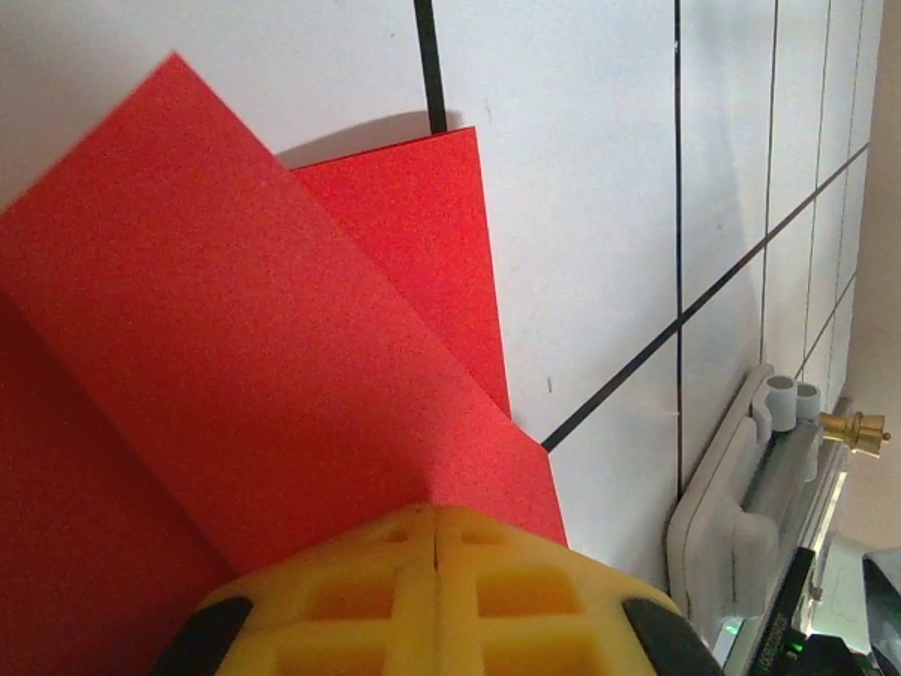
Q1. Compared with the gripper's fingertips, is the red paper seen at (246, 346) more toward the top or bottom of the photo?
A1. top

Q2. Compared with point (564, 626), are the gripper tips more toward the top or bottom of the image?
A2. top

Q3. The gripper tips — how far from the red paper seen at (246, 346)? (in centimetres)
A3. ~4.6 cm

